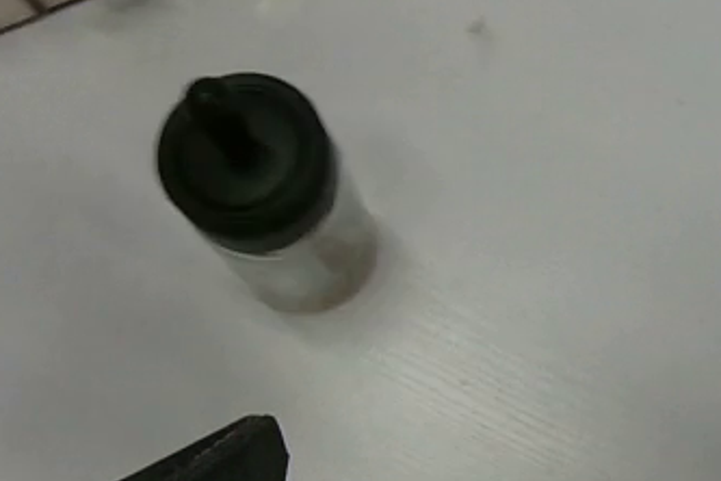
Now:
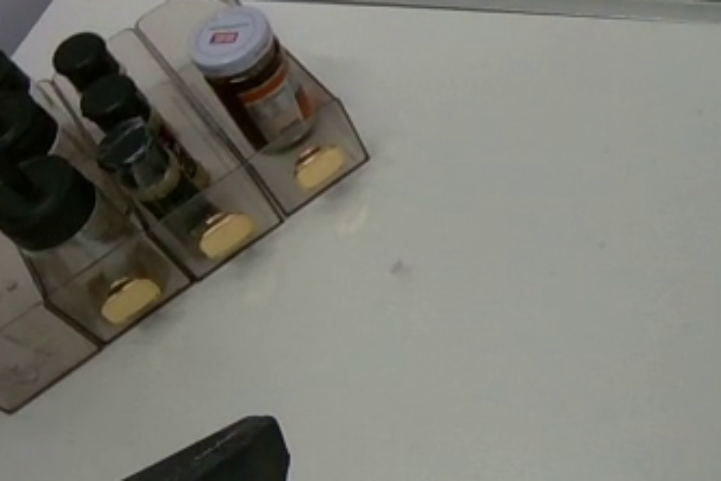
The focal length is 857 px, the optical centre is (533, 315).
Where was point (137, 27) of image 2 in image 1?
out of view
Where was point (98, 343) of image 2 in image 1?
[36, 7]
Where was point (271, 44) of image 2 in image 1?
out of view
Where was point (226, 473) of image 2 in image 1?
on the gripper
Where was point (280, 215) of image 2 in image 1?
out of view
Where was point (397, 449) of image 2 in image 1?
[435, 280]
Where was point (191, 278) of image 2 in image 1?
out of view
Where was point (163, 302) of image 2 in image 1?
out of view
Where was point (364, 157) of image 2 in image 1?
out of view
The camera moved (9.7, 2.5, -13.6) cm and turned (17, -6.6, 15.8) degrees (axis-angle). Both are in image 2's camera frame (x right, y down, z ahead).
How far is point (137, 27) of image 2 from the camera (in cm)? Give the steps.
Same point in image 1: out of view, so can't triangulate
Depth by eye ≈ 68.7 cm
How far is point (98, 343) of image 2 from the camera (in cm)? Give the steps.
Same point in image 1: (36, 7)
Lens distortion: too large to triangulate
Depth by eye ≈ 60.2 cm
